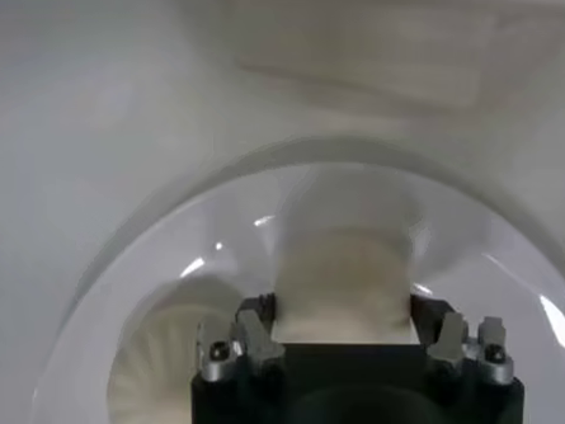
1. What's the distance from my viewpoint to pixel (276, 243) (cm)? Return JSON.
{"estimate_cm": 24.1}
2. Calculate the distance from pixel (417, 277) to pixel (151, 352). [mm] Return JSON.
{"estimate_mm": 160}
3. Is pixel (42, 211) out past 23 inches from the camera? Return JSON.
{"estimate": false}
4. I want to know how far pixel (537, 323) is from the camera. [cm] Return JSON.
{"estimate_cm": 22.8}
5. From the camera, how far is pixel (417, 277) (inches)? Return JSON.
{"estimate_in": 9.4}
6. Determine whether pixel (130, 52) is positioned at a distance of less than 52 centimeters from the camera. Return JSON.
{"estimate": true}
